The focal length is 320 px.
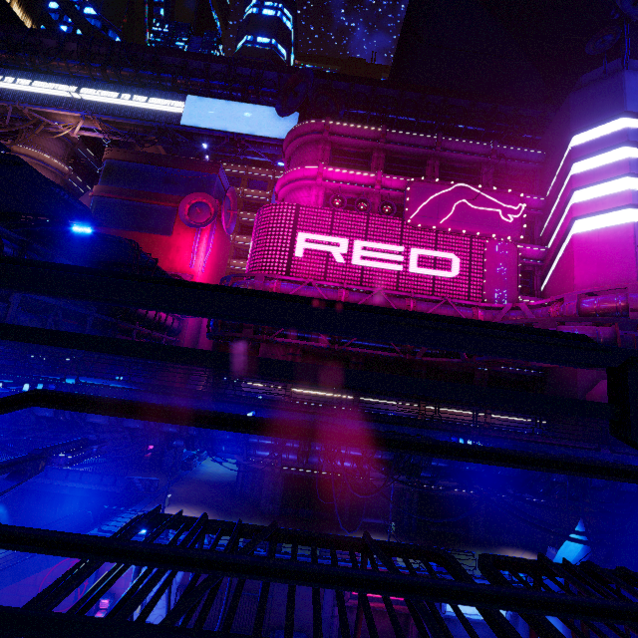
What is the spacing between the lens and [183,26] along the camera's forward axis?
2662 inches

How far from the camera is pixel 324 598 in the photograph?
55.2ft

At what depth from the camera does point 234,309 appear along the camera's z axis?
920 millimetres

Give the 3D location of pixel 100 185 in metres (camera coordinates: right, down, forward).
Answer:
(-24.46, -14.88, 35.66)

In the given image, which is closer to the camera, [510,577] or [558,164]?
[510,577]

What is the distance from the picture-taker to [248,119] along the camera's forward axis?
117ft

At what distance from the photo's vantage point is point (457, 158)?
2906 cm

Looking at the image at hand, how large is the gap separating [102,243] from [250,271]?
467 inches

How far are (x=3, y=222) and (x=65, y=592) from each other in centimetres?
1689

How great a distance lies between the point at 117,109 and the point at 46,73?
11599mm

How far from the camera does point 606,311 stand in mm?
17609

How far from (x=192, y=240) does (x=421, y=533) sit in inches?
1338

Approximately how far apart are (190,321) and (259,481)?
1776 cm

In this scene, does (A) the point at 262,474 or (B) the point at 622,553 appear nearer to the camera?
(B) the point at 622,553

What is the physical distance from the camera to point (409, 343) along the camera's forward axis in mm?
1007

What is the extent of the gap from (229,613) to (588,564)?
11.0 ft

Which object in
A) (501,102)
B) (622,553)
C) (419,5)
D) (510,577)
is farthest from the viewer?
(419,5)

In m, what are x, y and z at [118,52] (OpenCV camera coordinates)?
(-22.04, -29.26, 35.00)

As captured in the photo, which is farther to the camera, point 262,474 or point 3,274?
point 262,474

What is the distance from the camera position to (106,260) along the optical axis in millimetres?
17609

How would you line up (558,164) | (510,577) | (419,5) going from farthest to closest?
(419,5), (558,164), (510,577)

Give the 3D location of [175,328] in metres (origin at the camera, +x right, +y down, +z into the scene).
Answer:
(-14.14, 0.94, 31.53)

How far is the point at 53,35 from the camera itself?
3462cm
